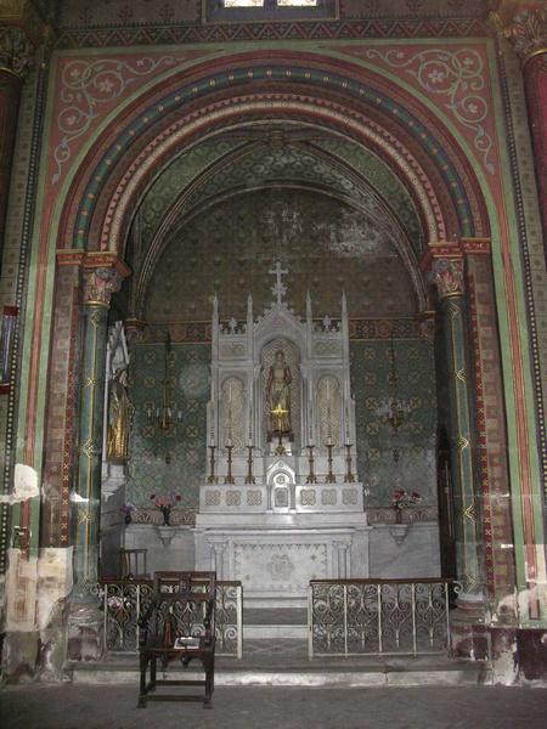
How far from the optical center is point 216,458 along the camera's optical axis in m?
12.9

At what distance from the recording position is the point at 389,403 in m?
14.3

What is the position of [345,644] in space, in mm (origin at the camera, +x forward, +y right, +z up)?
(8812, 929, -3598)

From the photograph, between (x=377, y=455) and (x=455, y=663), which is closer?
(x=455, y=663)

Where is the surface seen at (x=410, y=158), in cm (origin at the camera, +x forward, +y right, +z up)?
(1027, 205, 308)

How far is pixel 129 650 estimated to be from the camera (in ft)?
30.1

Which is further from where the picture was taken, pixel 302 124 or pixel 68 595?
pixel 302 124

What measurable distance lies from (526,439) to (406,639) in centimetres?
336

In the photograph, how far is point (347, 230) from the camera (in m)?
15.2

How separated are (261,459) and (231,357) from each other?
2045 mm

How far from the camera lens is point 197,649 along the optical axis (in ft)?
24.5

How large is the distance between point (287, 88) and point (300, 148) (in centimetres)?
294

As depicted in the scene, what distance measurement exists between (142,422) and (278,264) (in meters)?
4.35

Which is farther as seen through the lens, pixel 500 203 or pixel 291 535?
pixel 291 535

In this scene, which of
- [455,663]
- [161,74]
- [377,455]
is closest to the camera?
[455,663]

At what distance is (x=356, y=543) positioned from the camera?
12.1 m

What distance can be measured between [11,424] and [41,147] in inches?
163

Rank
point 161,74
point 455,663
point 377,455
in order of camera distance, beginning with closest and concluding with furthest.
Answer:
point 455,663
point 161,74
point 377,455

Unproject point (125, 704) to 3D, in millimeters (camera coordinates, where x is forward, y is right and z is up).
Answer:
(7574, -1630, -3750)

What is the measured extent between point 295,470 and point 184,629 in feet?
12.7

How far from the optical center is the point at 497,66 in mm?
10281

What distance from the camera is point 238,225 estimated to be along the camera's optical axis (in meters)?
15.3

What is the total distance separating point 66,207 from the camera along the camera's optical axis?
998 centimetres
